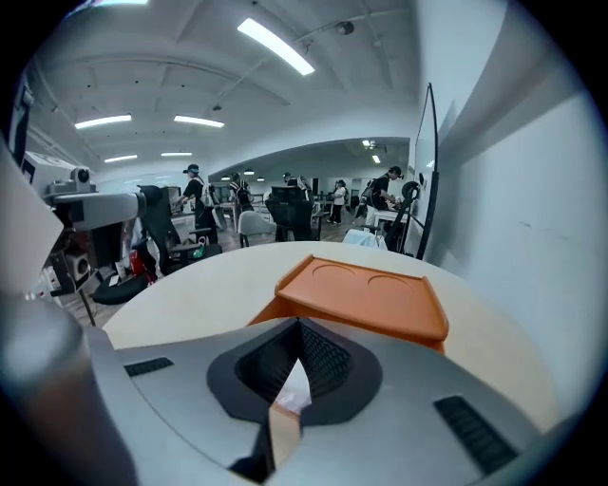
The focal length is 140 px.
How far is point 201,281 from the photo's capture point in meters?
0.357

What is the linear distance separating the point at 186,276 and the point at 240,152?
5.253m

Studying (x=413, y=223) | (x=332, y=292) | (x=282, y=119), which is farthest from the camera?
(x=282, y=119)

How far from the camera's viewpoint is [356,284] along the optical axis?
244mm

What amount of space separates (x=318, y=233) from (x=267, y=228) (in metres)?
0.653

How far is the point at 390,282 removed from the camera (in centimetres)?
24.2

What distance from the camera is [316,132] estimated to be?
8.810 feet

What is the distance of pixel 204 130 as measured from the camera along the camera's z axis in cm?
362.1

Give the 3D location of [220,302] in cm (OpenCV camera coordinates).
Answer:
(-18.7, 13.2, 29.4)

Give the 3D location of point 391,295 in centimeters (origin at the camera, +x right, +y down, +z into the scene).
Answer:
(15.1, 8.4, 21.0)

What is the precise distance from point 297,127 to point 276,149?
2.664 feet

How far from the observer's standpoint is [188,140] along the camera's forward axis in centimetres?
379.5

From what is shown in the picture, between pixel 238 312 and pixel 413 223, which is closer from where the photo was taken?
pixel 238 312

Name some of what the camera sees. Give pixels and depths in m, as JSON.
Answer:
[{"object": "box lid", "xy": [366, 294], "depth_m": 0.217}]

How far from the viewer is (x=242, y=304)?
29.5 cm

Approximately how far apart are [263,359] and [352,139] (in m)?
3.328

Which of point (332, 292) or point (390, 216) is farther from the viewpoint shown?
point (390, 216)

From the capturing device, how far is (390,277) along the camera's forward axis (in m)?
0.255
